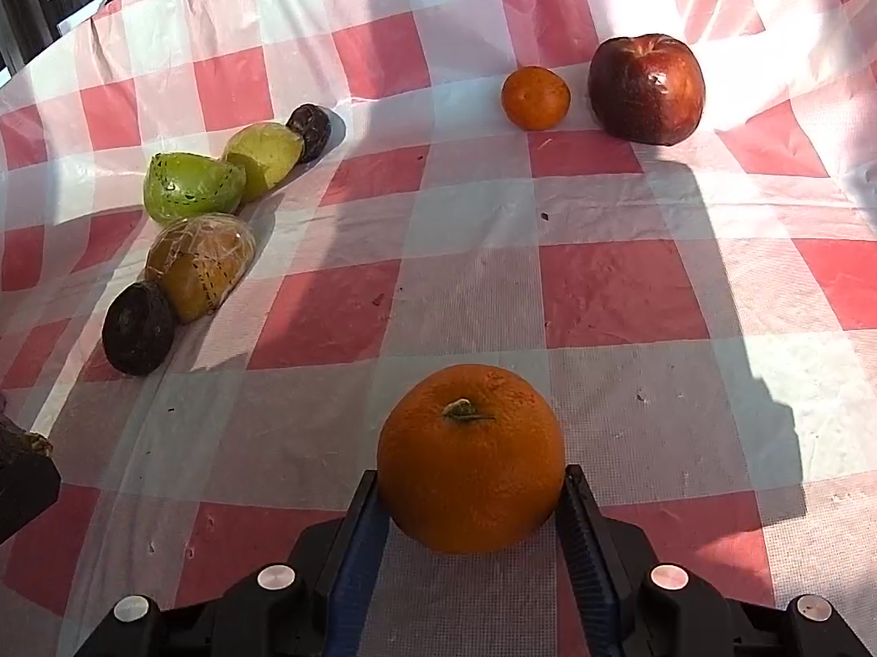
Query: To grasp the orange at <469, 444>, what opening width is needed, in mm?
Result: 41 millimetres
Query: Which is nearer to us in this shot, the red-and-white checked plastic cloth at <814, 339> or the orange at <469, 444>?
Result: the orange
